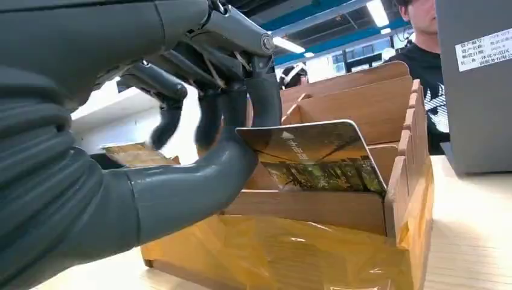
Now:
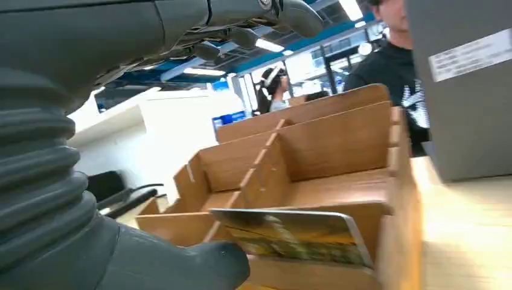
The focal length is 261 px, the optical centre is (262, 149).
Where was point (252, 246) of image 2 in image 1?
[275, 174]
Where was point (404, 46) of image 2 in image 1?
[432, 49]
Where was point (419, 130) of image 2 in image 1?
[439, 134]
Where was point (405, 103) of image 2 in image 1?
[425, 107]
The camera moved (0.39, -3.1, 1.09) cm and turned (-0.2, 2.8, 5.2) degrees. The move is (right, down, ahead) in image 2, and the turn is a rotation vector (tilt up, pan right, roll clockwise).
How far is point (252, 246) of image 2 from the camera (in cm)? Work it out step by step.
Same point in image 1: (275, 174)
Lens distortion: small
With the camera's turn undone = (275, 174) rotated by (0.2, -2.8, -5.2) degrees = (264, 172)
Parallax in y = 172 - 246 = -74 px
Pixels from centre = 172 - 149 = 23 px
Depth = (focal length * move down - pixels from centre * move ahead) / parallax = (261 * (-3.1) - 23 * 1.09) / (-74) = (-809.1 - 25.07) / (-74) = -834.17 / (-74) = 11.3 cm
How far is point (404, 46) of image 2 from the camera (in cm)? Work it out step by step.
Same point in image 1: (432, 49)
Lens distortion: small
With the camera's turn undone = (432, 49) rotated by (0.2, -2.8, -5.2) degrees = (405, 37)
Parallax in y = 37 - 46 = -9 px, too small to triangulate
Depth: about 78.7 cm
